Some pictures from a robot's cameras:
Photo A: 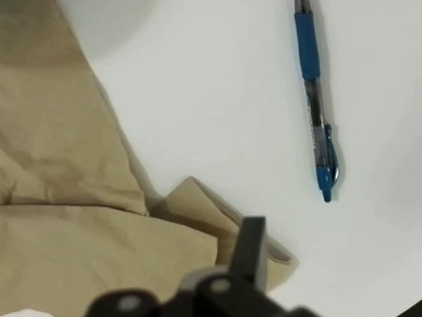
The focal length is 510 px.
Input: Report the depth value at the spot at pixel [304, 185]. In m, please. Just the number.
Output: 0.350
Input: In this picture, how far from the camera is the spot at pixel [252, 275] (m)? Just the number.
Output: 0.124
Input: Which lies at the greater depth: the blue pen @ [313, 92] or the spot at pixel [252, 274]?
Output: blue pen @ [313, 92]
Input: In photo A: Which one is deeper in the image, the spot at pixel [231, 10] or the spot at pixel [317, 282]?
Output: spot at pixel [317, 282]
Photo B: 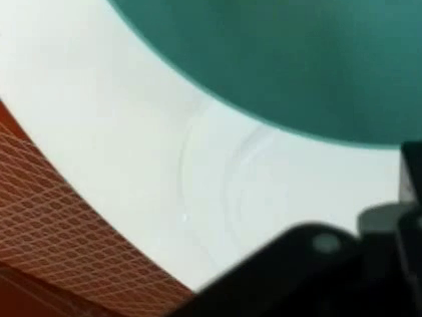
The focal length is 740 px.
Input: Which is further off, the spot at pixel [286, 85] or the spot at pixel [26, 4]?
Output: spot at pixel [26, 4]
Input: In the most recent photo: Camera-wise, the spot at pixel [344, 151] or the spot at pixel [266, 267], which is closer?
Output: spot at pixel [266, 267]
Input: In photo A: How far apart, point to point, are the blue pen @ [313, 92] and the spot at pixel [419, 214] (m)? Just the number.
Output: 0.125
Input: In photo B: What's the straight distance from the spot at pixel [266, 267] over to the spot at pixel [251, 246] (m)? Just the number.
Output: 0.264
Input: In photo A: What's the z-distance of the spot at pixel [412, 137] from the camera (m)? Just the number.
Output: 0.324
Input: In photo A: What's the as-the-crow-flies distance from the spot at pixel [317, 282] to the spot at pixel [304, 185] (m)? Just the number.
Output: 0.088
